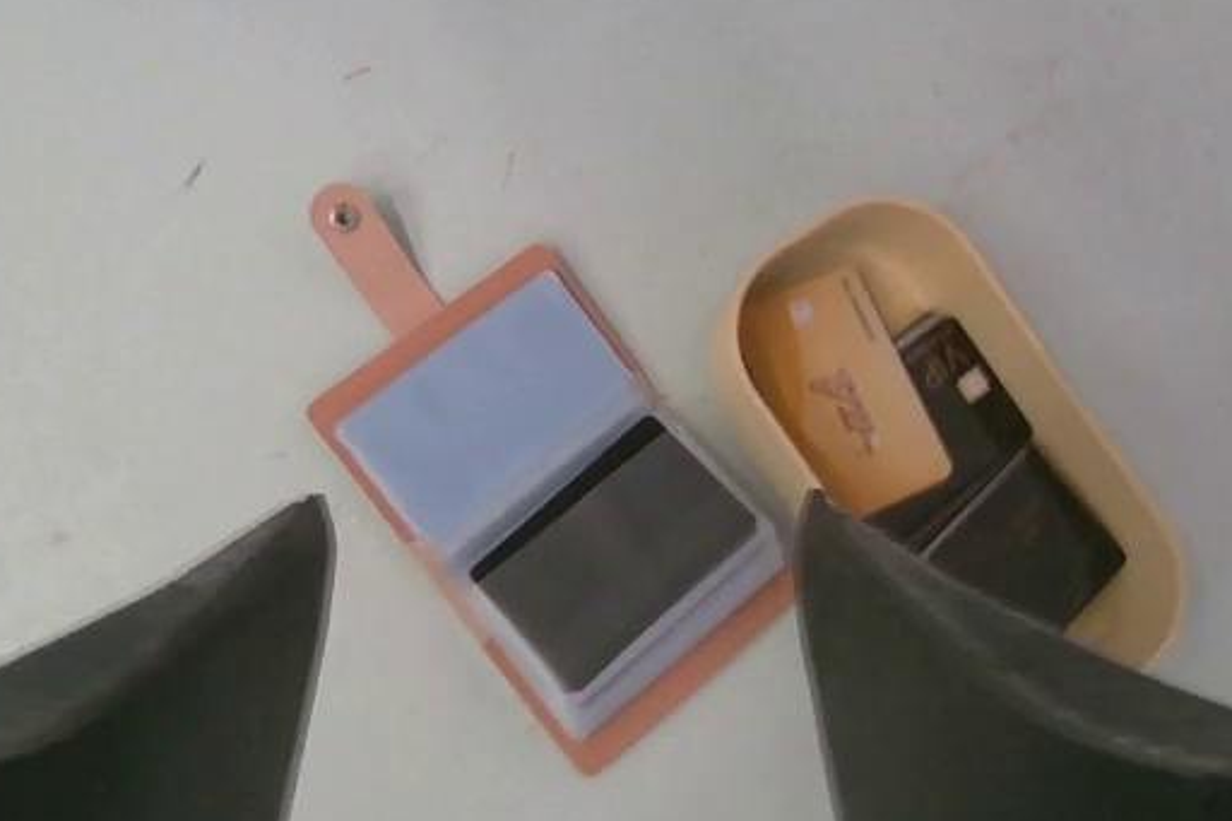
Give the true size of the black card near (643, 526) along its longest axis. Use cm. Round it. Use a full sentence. End to end, the black card near (643, 526) spans about 8 centimeters.
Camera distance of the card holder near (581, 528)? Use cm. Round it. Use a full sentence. The card holder near (581, 528) appears at a camera distance of 35 centimeters.
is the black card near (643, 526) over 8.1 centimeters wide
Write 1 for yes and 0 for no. 0
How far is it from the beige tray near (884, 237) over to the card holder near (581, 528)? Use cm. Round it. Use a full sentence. The 3D distance between the beige tray near (884, 237) and the card holder near (581, 528) comes to 16 centimeters.
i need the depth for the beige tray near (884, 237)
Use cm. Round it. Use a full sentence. The beige tray near (884, 237) lies at roughly 38 centimeters from the camera.
